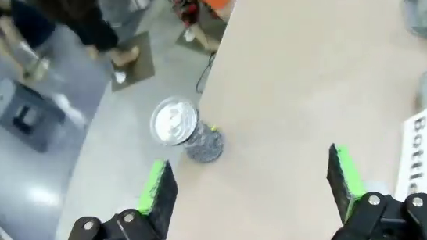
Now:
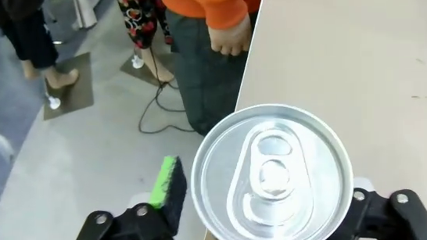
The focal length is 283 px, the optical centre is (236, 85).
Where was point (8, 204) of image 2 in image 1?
[85, 166]
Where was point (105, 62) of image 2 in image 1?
[160, 37]
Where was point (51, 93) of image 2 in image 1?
[116, 69]
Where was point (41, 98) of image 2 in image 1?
[108, 74]
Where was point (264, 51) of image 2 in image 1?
[224, 52]
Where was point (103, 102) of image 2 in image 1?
[163, 71]
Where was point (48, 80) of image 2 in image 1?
[113, 59]
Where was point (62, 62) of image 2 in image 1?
[123, 42]
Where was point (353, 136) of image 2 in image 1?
[264, 103]
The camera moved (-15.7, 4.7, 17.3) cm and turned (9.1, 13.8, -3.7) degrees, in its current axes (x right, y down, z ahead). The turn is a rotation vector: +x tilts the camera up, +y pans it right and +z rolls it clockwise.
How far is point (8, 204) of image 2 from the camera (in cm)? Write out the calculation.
Match in image 1: (85, 166)
Lens distortion: too large to triangulate
Depth: about 90.7 cm
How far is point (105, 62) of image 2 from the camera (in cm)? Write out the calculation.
Match in image 1: (160, 37)
Lens distortion: too large to triangulate
Depth: about 142.8 cm
